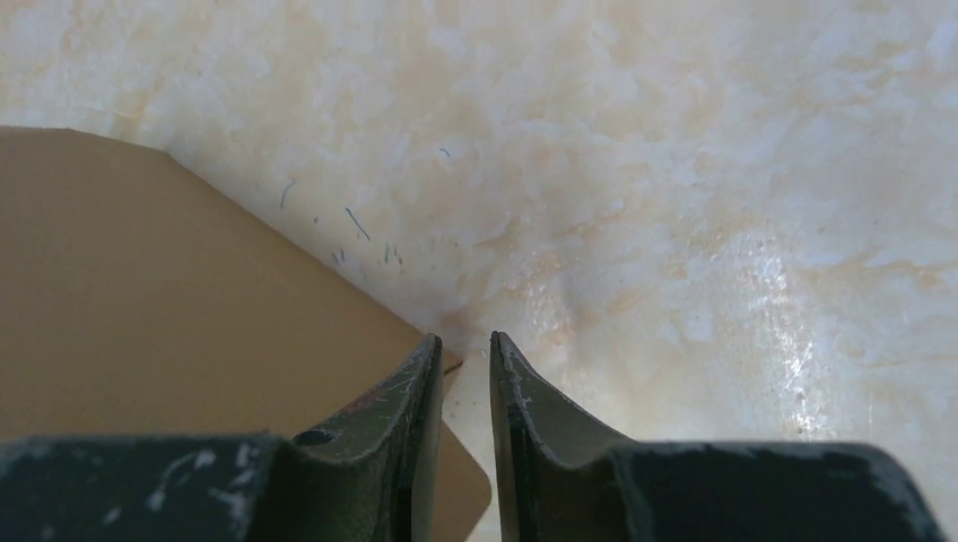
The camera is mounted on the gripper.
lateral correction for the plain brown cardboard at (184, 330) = Left
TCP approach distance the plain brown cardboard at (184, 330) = 0.020 m
